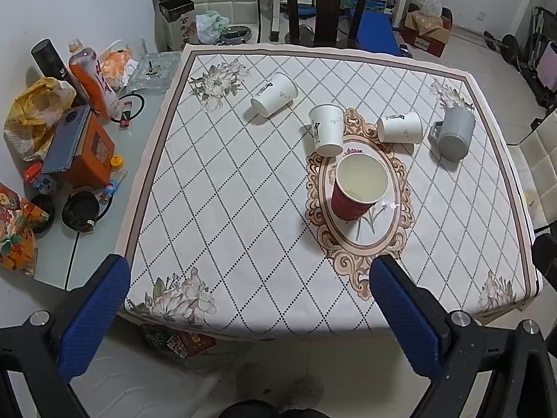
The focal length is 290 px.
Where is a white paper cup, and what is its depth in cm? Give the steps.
Position in the image: (326, 117)
Edge pixels: (326, 104), (326, 156)
Size in the image = 156 − 104 = 52 px
True size ≈ 10.3 cm
Depth = focal length × true size ÷ size in the image = 290 × 10.3 ÷ 52 = 57.4 cm
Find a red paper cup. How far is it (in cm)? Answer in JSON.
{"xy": [360, 186], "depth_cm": 41.8}
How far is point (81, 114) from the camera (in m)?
0.513
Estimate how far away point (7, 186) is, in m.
0.465
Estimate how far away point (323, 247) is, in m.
0.478
